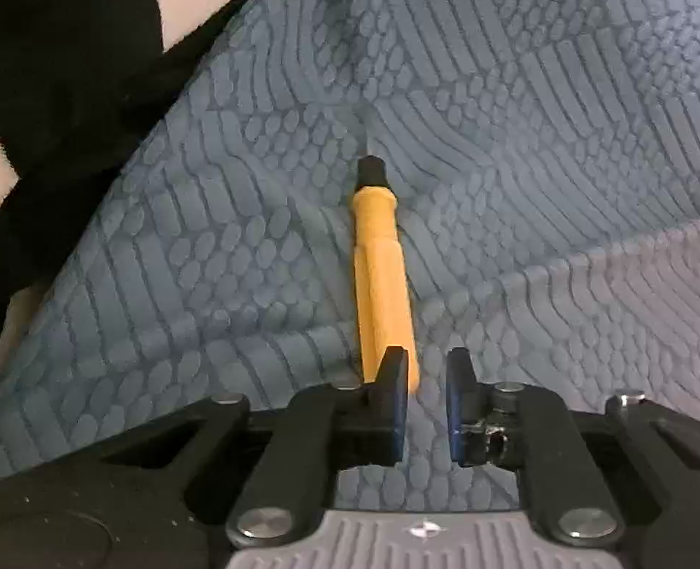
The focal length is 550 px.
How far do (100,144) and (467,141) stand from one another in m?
0.182

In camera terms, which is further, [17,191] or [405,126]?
[405,126]

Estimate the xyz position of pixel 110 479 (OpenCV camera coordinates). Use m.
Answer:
(-0.034, 0.027, 0.068)

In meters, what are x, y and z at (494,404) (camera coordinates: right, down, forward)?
(0.029, 0.025, 0.109)

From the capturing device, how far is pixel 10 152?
17.4 centimetres

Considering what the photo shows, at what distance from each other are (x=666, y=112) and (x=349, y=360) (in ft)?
0.866

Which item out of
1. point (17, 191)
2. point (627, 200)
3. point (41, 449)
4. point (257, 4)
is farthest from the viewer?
point (627, 200)

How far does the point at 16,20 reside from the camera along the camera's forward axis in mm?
148

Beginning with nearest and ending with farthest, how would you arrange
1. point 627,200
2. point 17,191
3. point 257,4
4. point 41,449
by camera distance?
point 41,449
point 17,191
point 257,4
point 627,200

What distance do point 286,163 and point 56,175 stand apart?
0.333 ft

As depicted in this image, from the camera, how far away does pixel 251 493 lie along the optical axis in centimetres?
7.1

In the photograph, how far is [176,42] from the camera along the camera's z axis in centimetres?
23.3

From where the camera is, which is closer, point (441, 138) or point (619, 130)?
point (441, 138)

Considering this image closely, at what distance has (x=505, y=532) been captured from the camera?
2.41 inches

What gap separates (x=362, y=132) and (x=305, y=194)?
0.050 m

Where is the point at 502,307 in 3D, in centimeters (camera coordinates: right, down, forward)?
(6.7, 1.1, 23.6)

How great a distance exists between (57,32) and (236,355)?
0.455ft

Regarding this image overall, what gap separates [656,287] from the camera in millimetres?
264

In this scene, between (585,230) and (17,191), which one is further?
(585,230)

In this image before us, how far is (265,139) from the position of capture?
0.241 meters

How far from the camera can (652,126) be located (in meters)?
0.308

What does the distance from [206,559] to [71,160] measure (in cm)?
19.2

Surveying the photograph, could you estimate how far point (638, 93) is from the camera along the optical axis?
297 mm
